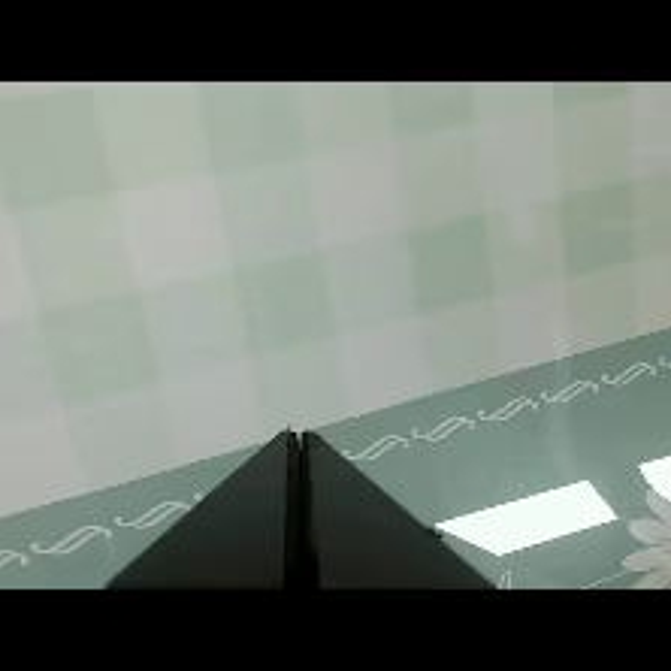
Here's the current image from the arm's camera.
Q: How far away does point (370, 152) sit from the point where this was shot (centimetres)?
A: About 30.8 cm
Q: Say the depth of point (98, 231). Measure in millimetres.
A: About 280 mm
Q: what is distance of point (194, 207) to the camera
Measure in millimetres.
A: About 290 mm
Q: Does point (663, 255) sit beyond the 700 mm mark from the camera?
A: No
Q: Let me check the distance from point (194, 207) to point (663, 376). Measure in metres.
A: About 0.258 m
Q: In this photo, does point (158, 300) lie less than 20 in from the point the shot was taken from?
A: Yes
